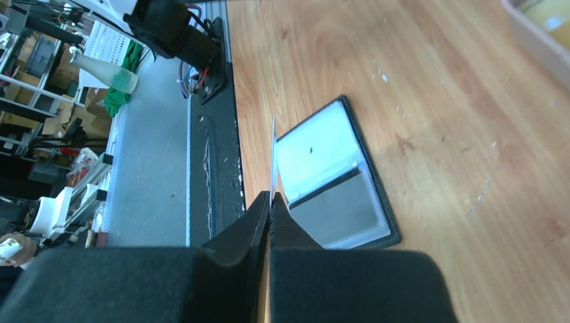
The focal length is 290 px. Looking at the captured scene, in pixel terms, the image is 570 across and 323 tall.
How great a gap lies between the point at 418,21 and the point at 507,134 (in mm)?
140

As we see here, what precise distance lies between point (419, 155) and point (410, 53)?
0.336 feet

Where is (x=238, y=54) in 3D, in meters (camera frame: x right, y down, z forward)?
(-0.075, -0.181, 0.498)

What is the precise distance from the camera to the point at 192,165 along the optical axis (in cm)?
48.0

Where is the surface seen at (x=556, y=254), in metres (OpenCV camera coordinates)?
(0.159, 0.055, 0.166)

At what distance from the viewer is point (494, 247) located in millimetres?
186

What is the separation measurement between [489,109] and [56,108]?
16.182 ft

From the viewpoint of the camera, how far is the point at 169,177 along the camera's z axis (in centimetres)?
52.9

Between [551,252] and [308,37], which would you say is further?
[308,37]

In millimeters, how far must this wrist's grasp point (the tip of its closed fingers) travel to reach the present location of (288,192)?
162

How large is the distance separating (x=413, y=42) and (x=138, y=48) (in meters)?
0.96

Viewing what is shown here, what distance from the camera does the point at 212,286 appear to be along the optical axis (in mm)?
42

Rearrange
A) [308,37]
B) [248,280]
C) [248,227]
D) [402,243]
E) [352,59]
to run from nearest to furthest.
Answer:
[248,280], [248,227], [402,243], [352,59], [308,37]

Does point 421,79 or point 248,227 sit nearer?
point 248,227

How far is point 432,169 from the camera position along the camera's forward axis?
0.743 feet

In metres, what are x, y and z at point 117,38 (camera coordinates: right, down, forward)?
(-0.546, -0.401, 0.950)

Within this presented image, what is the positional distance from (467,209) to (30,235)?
3.661 feet

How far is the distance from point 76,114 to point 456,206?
170.73 inches

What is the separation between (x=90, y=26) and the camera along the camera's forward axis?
3.671ft

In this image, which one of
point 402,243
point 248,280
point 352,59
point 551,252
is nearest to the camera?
point 248,280

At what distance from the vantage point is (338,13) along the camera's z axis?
0.36 metres

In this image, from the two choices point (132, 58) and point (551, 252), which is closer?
point (551, 252)

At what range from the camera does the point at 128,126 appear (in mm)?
801

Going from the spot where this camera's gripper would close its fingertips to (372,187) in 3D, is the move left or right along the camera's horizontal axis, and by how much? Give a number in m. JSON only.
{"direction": "right", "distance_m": 0.082}

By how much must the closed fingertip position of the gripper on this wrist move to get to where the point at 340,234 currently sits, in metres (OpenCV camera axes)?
(0.056, 0.045, 0.101)

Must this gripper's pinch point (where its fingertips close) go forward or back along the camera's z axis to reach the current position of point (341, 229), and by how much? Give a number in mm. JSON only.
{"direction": "forward", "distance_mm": 102}

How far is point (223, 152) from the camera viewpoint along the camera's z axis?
43.6 centimetres
